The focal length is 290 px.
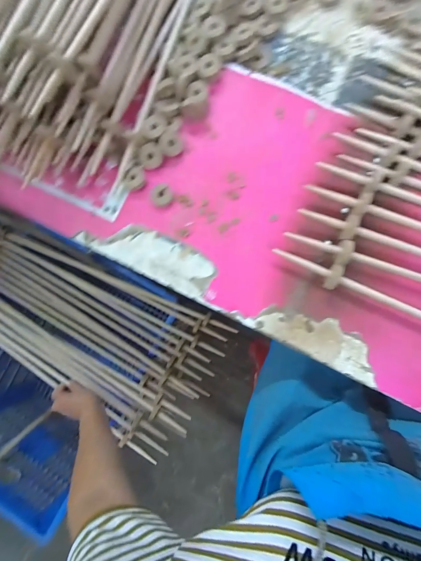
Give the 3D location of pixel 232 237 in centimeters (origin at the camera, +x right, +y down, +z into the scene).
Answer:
(3.3, -6.3, 42.6)

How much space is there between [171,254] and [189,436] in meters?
0.848

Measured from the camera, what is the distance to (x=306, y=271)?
15.90 inches

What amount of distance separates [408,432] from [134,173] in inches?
20.86

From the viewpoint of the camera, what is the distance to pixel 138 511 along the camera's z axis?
0.326 m

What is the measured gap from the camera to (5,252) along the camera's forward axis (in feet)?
2.326

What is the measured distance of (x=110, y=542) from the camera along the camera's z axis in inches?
11.49

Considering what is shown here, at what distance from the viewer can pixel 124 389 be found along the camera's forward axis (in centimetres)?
67.6

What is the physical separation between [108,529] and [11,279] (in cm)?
61.6

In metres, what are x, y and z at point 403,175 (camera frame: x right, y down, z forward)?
(0.263, -0.143, 0.389)

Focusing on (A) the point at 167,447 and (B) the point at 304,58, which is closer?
(B) the point at 304,58

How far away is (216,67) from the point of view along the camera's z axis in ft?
1.427

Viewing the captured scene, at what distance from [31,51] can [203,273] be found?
1.129ft

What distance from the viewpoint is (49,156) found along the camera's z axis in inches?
16.55

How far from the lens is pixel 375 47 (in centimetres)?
43.3

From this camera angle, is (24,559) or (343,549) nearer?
(343,549)

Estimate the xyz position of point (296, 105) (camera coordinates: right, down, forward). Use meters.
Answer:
(0.131, -0.265, 0.434)

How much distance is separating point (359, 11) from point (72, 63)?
1.413 feet

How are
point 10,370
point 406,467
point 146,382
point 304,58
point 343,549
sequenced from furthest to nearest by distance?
1. point 10,370
2. point 146,382
3. point 304,58
4. point 406,467
5. point 343,549

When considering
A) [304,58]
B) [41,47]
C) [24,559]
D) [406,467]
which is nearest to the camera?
[406,467]

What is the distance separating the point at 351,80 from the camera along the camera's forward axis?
43.1cm

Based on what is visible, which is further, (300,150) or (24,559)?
(24,559)

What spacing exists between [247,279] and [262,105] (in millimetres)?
269
